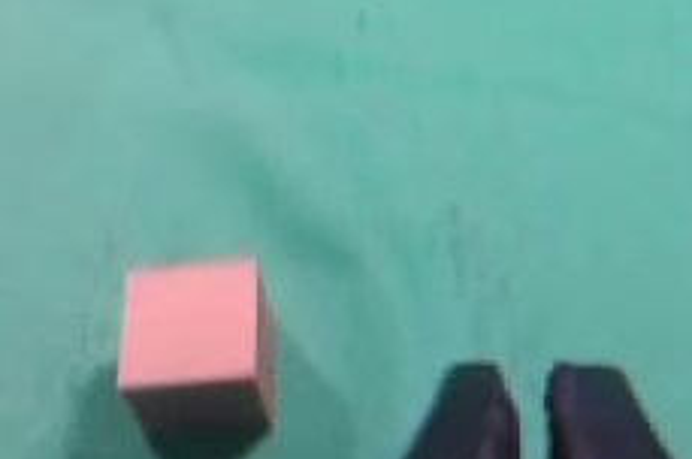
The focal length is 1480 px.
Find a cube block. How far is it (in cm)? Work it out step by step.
Position in the image: (194, 339)
Opposite edges: (197, 264), (197, 424)
Span in the image = 424 - 264 = 160 px
True span ≈ 3.5 cm
Distance = focal length * true span / span in the image = 1480 * 3.5 / 160 = 32.4 cm
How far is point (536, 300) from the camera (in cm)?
35.0
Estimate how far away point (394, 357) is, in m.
0.343
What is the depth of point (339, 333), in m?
0.346
